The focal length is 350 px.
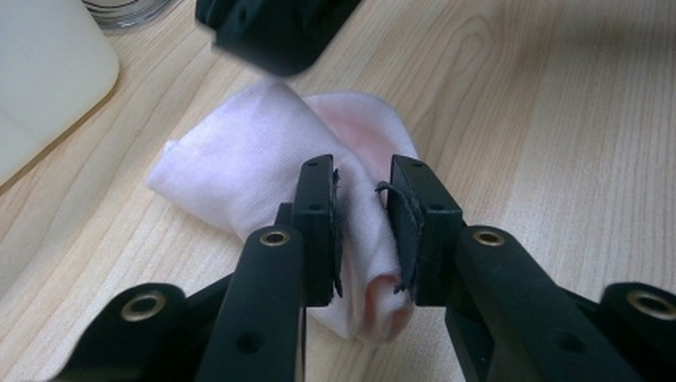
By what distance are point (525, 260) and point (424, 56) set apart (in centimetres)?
12.9

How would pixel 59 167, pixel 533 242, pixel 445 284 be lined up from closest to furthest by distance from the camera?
pixel 445 284 < pixel 533 242 < pixel 59 167

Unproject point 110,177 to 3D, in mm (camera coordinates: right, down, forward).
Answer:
(-94, -6, 143)

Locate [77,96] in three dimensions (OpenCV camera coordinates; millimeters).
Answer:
(-113, -41, 149)

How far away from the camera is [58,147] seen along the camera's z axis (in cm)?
15.2

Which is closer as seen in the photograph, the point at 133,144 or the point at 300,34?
the point at 300,34

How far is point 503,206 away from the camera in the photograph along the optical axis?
0.409ft

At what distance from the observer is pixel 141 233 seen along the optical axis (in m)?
0.13

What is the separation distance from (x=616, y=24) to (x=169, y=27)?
22.7cm

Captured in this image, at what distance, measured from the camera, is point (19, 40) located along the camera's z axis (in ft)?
0.40

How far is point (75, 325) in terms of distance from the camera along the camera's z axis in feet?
0.38

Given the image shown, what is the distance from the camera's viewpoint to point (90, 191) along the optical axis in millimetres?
140

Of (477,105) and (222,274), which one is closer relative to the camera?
(222,274)

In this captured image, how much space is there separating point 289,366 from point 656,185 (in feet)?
0.48

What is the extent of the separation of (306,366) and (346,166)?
6.2 centimetres

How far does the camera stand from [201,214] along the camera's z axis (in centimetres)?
10.6

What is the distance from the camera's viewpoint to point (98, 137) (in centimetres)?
15.4

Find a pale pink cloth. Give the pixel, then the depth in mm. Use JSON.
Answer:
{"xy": [263, 152], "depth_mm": 96}
